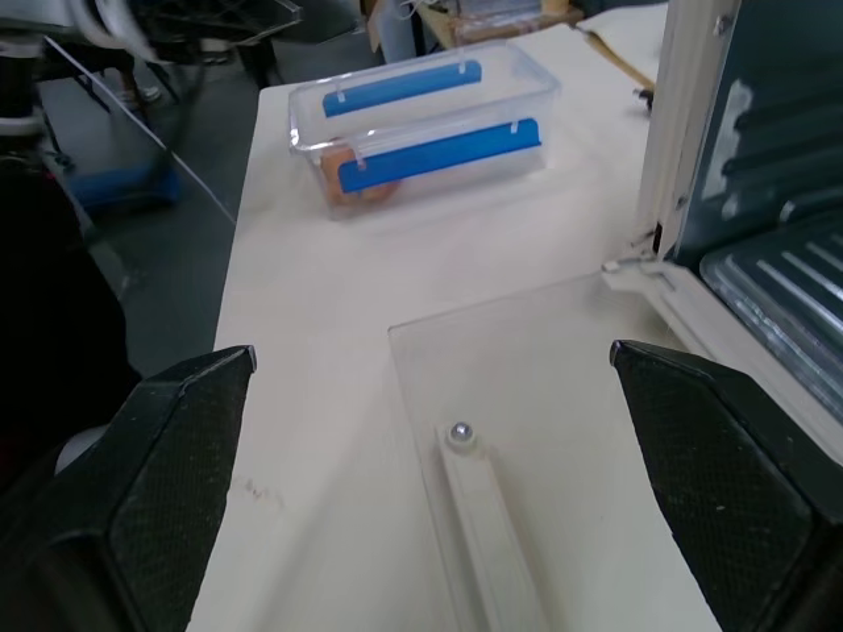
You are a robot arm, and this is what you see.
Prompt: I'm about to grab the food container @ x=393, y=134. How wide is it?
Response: 7.2 inches or so.

